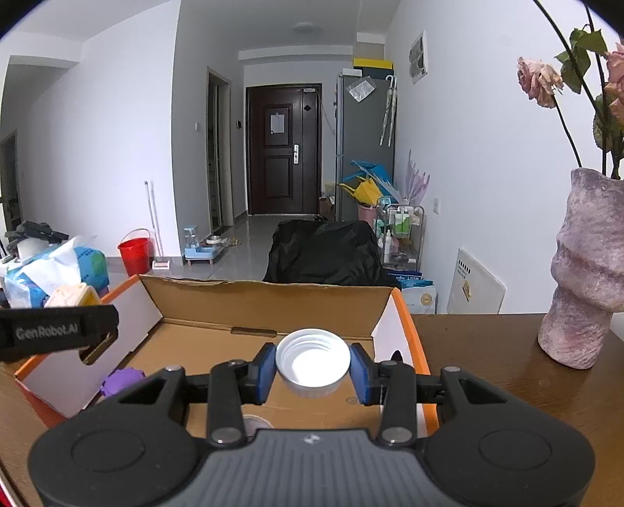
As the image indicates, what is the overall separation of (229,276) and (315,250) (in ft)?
4.032

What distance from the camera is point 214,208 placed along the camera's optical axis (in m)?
3.347

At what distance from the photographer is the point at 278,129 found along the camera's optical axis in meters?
3.946

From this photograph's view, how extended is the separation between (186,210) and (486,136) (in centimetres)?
254.9

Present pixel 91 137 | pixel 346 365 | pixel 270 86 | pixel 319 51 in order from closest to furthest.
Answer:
pixel 346 365
pixel 91 137
pixel 319 51
pixel 270 86

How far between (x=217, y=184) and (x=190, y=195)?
82.6 centimetres

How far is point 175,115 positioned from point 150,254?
1.334 metres

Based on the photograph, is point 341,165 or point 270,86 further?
point 270,86

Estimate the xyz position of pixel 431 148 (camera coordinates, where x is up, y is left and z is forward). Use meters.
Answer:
(0.807, -0.715, 1.522)

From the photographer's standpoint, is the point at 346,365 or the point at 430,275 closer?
the point at 346,365

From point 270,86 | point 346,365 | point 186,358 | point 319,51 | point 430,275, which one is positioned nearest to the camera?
point 346,365

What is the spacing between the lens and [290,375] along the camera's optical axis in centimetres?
12.7

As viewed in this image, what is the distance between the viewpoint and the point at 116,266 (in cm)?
249.9

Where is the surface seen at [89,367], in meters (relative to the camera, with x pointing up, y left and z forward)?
(-0.087, 0.229, 0.222)

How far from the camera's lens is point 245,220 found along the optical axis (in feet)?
13.296

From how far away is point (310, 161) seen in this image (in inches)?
163.05

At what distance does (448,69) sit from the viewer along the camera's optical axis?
42.92 inches

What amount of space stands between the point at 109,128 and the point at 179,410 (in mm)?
3084

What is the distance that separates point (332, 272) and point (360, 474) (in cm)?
129.3

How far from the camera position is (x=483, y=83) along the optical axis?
80.5cm

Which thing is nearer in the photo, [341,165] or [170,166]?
[170,166]

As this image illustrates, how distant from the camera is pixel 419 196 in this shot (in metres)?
1.809

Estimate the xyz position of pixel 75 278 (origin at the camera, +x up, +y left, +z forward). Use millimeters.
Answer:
(4, 277, 254)
